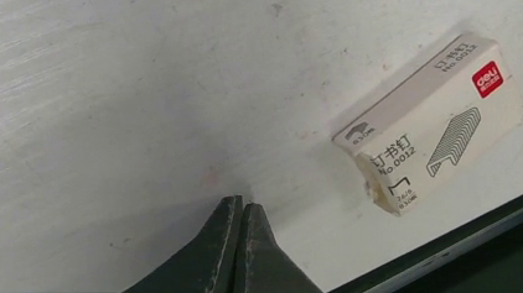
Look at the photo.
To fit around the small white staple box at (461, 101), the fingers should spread 3.2 centimeters.
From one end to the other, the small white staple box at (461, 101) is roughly 5.2 centimeters.
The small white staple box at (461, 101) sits 14.1 centimeters from the camera.
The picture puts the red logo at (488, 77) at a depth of 14.0 centimeters.
